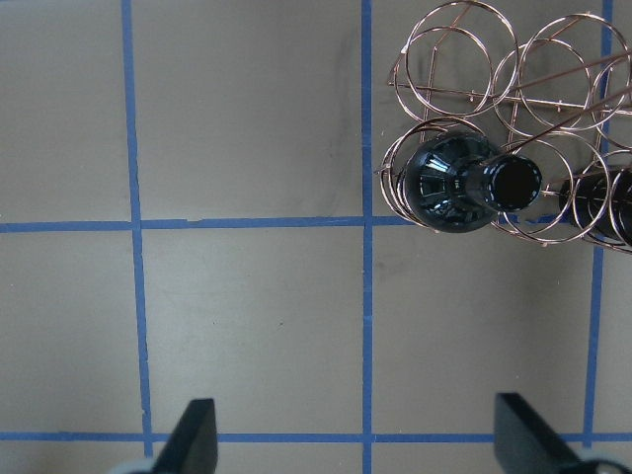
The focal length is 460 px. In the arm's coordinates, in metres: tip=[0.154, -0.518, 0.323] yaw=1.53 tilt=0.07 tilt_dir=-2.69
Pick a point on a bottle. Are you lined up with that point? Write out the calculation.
Bottle: pixel (461, 180)
Going straight down, the gripper lands at: (341, 277)
Offset right in the image ≈ 0.072 m
Offset up in the image ≈ 0.085 m
Image right, in the arm's axes = (cos(yaw), sin(yaw)) = (cos(1.53), sin(1.53)) = (0.041, 0.999)
Image up, in the arm's axes = (-sin(yaw), cos(yaw)) = (-0.999, 0.041)
Move = offset right × image right + offset up × image up = 0.072 × (0.041, 0.999) + 0.085 × (-0.999, 0.041) = (-0.082, 0.075) m
Goal = tip + move = (0.154, -0.518) + (-0.082, 0.075) = (0.072, -0.443) m
Distance to move = √((-0.082)² + 0.075²) = 0.111 m
Lined up (within 0.02 m)? 0.111 ≥ 0.02, so no
